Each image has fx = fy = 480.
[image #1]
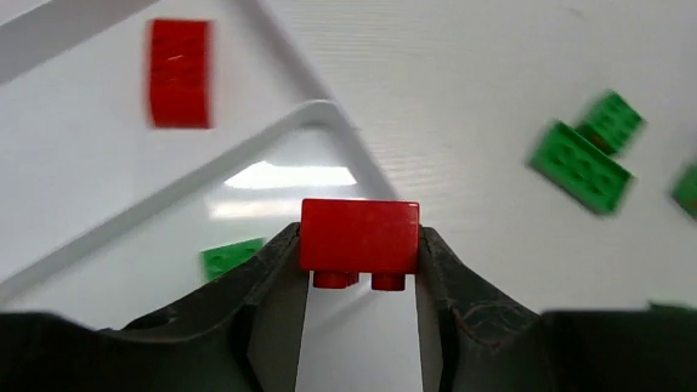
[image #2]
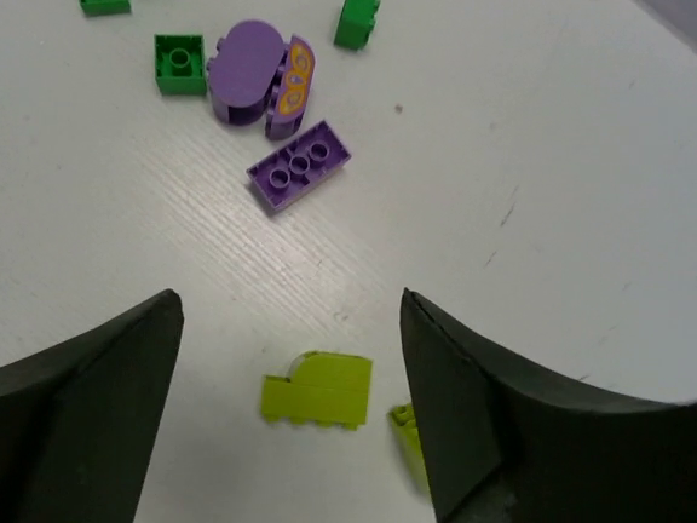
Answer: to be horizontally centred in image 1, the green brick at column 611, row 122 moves left.
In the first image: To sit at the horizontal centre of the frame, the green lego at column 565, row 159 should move left.
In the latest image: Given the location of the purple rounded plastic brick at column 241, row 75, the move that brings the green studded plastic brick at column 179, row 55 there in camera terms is 4.3 cm right, 1.8 cm down and 1.0 cm back.
